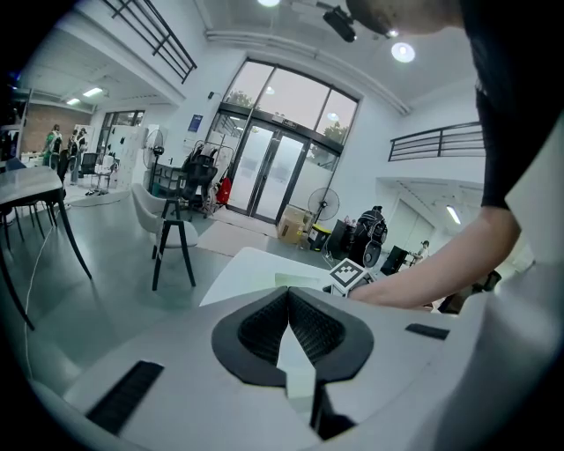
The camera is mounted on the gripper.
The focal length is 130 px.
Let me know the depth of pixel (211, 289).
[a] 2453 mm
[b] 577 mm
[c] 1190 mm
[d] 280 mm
[d] 280 mm
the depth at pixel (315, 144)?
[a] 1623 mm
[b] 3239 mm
[b] 3239 mm
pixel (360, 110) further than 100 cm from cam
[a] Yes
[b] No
[a] Yes
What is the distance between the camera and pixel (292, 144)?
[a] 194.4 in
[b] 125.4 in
[b] 125.4 in
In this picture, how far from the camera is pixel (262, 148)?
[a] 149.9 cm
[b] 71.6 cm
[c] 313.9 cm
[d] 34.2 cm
[c] 313.9 cm
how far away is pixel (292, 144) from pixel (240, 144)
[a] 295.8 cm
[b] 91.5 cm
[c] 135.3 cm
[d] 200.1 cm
[c] 135.3 cm
